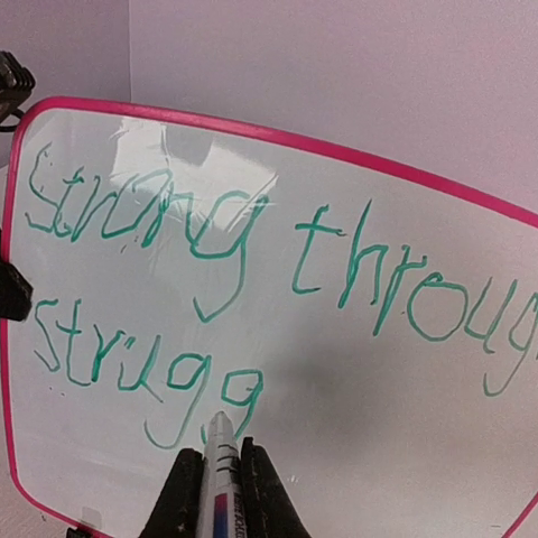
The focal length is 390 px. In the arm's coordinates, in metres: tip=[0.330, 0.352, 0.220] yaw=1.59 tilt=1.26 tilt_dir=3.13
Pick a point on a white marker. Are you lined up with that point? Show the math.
White marker: at (218, 439)
Where the gripper would land if lowered straight down: (228, 462)
Error right in the image ≈ -0.003 m
Error up in the image ≈ 0.008 m
Image right, in the arm's axes = (cos(yaw), sin(yaw)) = (cos(1.59), sin(1.59)) = (-0.019, 1.000)
Image up, in the arm's axes = (-sin(yaw), cos(yaw)) = (-1.000, -0.019)
Move = error right × image right + error up × image up = -0.003 × (-0.019, 1.000) + 0.008 × (-1.000, -0.019) = (-0.008, -0.003) m
Target = tip + move = (0.330, 0.352) + (-0.008, -0.003) = (0.322, 0.349) m
Distance to move = √((-0.008)² + (-0.003)²) = 0.009 m
Lined up (within 0.02 m)? 0.009 < 0.02, so yes
